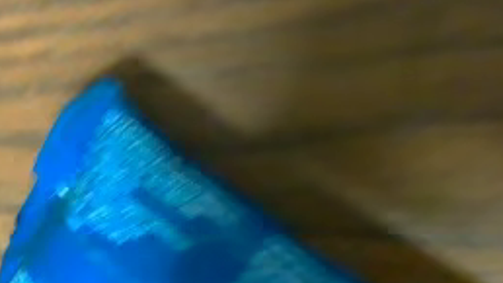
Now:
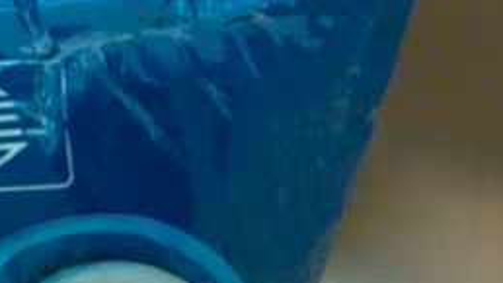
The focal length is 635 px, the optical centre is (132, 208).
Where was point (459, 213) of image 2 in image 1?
out of view
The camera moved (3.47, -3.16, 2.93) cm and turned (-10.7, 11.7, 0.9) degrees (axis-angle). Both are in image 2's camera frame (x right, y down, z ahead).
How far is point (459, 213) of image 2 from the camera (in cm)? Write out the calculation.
Same point in image 1: out of view, so can't triangulate
Depth by eye ≈ 9.7 cm
